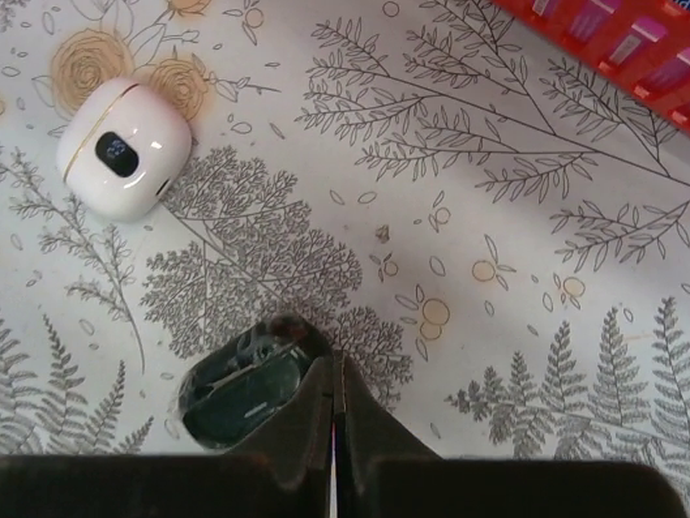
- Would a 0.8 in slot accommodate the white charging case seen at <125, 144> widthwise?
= No.
